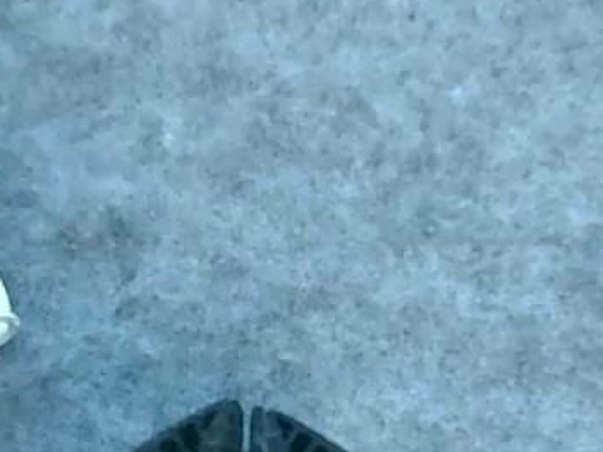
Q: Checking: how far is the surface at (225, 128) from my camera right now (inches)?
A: 5.2 inches
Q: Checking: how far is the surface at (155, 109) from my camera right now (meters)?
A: 0.134 meters
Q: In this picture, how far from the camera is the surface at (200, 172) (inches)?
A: 5.2 inches
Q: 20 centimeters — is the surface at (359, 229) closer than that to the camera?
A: yes
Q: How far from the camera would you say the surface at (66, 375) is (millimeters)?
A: 128 millimeters
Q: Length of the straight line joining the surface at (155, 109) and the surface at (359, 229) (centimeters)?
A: 4.0 centimeters
